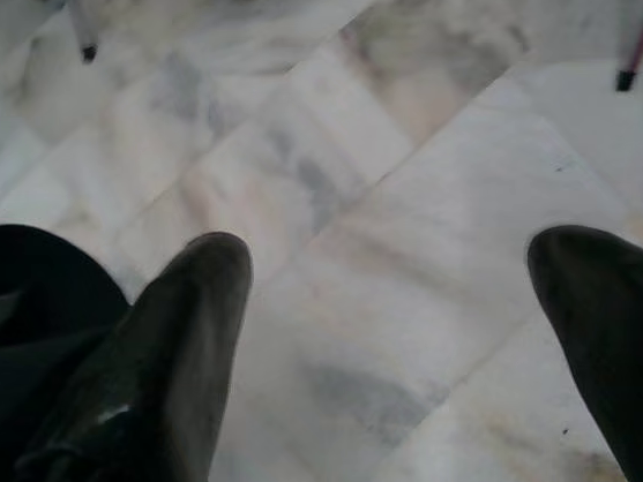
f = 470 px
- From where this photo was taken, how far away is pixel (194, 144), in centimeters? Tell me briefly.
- I'd say 90.2 cm.
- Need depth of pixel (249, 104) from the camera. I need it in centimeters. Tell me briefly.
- Maybe 91.5 cm.
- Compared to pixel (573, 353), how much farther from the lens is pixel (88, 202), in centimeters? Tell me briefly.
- Pixel (88, 202) sits 80.2 cm further back.
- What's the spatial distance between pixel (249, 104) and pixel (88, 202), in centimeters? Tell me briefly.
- Somewhere around 36.1 cm.
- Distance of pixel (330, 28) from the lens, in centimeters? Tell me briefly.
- That's 95.2 cm.
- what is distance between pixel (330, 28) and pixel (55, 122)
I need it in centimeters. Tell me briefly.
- 59.9 cm
